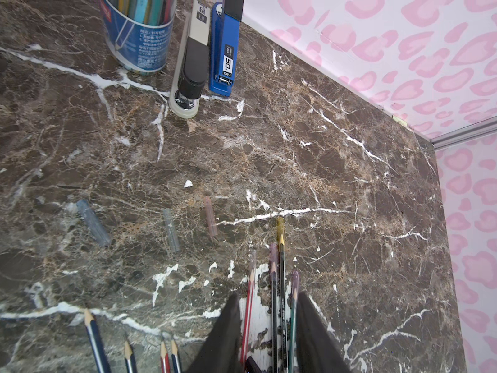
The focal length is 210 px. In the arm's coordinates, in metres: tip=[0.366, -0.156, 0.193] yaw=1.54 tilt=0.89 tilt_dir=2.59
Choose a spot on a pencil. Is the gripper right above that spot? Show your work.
Pencil: at (93, 333)
Where the gripper would land: (184, 269)
Gap right in the image ≈ -0.076 m
Gap up in the image ≈ -0.048 m
Image right, in the arm's axes = (cos(yaw), sin(yaw)) = (cos(1.54), sin(1.54)) = (0.031, 1.000)
Image up, in the arm's axes = (-sin(yaw), cos(yaw)) = (-1.000, 0.031)
Move = gap right × image right + gap up × image up = -0.076 × (0.031, 1.000) + (-0.048) × (-1.000, 0.031) = (0.046, -0.077) m
Target = tip + move = (0.366, -0.156) + (0.046, -0.077) = (0.412, -0.233) m
Length of the move = √(0.046² + (-0.077)²) = 0.090 m
Lined up (within 0.02 m)? 0.090 ≥ 0.02, so no
